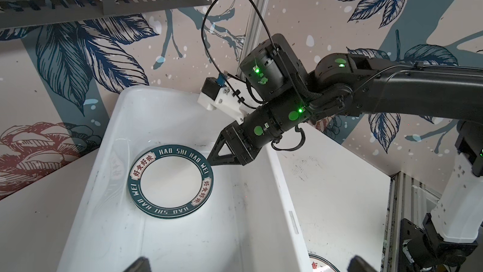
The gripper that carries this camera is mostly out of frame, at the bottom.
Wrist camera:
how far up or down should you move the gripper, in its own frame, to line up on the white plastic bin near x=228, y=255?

Down by 28.3 centimetres.

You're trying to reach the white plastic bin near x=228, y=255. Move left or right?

Left.

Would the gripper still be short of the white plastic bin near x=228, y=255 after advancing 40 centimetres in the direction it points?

Nope.

